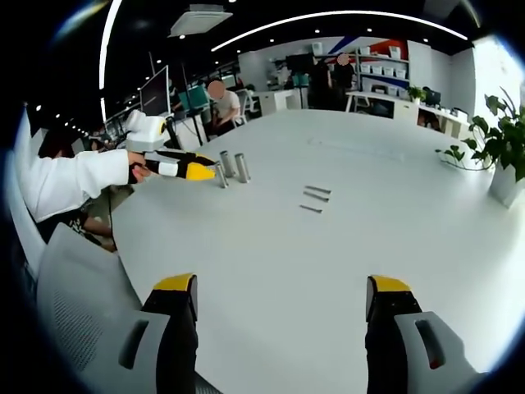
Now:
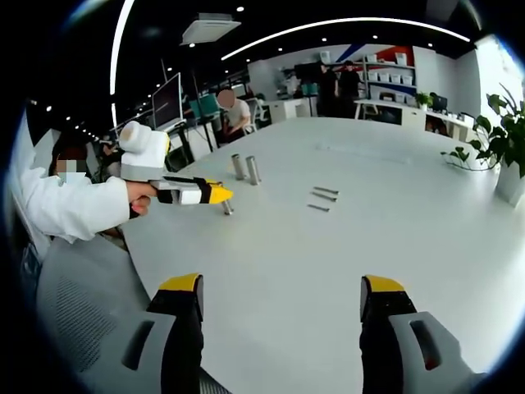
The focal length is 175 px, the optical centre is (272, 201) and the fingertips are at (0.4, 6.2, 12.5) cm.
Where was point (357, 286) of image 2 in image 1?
[359, 286]
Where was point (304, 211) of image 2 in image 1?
[296, 210]
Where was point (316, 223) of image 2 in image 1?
[308, 223]
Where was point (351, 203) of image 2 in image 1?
[344, 201]
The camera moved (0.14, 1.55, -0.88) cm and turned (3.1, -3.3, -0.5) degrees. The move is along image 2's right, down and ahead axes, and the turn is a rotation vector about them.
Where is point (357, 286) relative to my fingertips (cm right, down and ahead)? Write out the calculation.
In image 1: (359, 286)
Lens distortion: too large to triangulate
Depth ≈ 16.5 cm
Right of the camera ≈ 9.6 cm
Down from the camera ≈ 9.6 cm
Offset = (right, down, depth) - fingertips = (9.6, 9.6, 16.5) - (0.4, 6.2, 12.5) = (9.2, 3.4, 4.0) cm
Between the fingers? no
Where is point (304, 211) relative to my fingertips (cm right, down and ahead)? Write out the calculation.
In image 1: (296, 210)
Lens distortion: small
Without the rotation = (296, 210) rotated by (-3.1, 3.3, 0.5) degrees = (306, 220)
Disparity in y = 220 - 211 = 9 px, too small to triangulate
Depth ≈ 29.0 cm
Right of the camera = (x - centre x) × depth / focal length = (304 - 272) × 29.0 / 175 = 5.3 cm
Down from the camera = (y - centre y) × depth / focal length = (211 - 201) × 29.0 / 175 = 1.7 cm
Offset = (right, down, depth) - fingertips = (5.3, 1.7, 29.0) - (0.4, 6.2, 12.5) = (4.9, -4.5, 16.5) cm
Between the fingers? no
